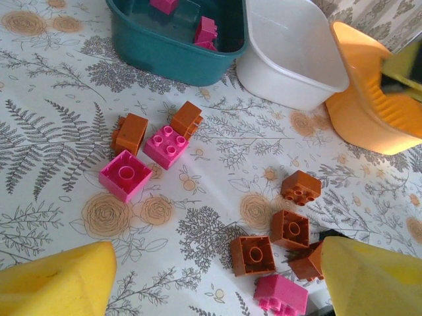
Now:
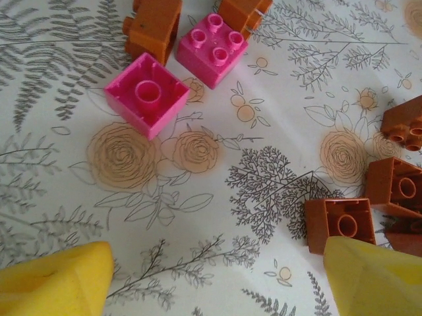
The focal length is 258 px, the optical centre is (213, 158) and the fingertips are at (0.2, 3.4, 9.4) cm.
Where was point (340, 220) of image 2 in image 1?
[251, 251]
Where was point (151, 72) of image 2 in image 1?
[128, 161]
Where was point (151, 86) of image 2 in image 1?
[128, 169]
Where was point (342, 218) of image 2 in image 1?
[252, 249]
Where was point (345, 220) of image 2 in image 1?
[254, 250]
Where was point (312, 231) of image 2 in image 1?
[237, 262]
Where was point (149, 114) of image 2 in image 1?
[127, 187]
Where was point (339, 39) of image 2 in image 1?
[249, 137]
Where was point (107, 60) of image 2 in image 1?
[97, 153]
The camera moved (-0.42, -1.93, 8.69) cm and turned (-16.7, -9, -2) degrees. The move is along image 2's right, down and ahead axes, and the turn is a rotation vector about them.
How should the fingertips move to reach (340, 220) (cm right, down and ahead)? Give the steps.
In image 1: (251, 251)
Lens distortion: small
Corrected for the turn = (251, 251) rotated by (16.7, 9, 2) degrees = (288, 176)
Shift in x = 288 - 340 = -52 px
Pixels from centre = 288 - 213 = 75 px
Depth = (focal length * move right - pixels from centre * move ahead) / shift = (258 * (-0.42) - 75 * 8.69) / (-52) = (-108.36 - 651.75) / (-52) = -760.11 / (-52) = 14.6 cm
Right of the camera = (x - centre x) * depth / focal length = (340 - 213) * 14.6 / 258 = 7.2 cm
Down from the camera = (y - centre y) * depth / focal length = (220 - 158) * 14.6 / 258 = 3.5 cm
From the fingertips = (right, down, depth) - fingertips = (7.2, 3.5, 14.6) - (0.2, 3.4, 9.4) = (7.0, 0.1, 5.2) cm
Between the fingers? no
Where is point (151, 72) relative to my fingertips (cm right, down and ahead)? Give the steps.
In image 1: (128, 161)
Lens distortion: small
Corrected for the turn = (128, 161) rotated by (16.7, 9, 2) degrees = (170, 83)
Shift in x = 170 - 151 = 19 px
Pixels from centre = 170 - 213 = -43 px
Depth = (focal length * move right - pixels from centre * move ahead) / shift = (258 * (-0.42) - (-43) * 8.69) / 19 = (-108.36 - (-373.67)) / 19 = 265.31 / 19 = 14.0 cm
Right of the camera = (x - centre x) * depth / focal length = (151 - 213) * 14.0 / 258 = -3.4 cm
Down from the camera = (y - centre y) * depth / focal length = (72 - 158) * 14.0 / 258 = -4.7 cm
From the fingertips = (right, down, depth) - fingertips = (-3.4, -4.7, 14.0) - (0.2, 3.4, 9.4) = (-3.6, -8.1, 4.6) cm
Between the fingers? no
